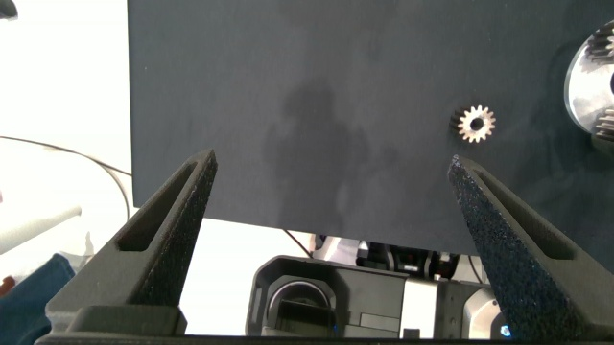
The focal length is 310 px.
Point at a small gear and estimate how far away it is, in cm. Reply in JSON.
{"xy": [472, 121], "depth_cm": 36.0}
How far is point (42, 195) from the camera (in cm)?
123.6
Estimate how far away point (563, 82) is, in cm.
35.8
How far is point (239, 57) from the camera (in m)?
0.364
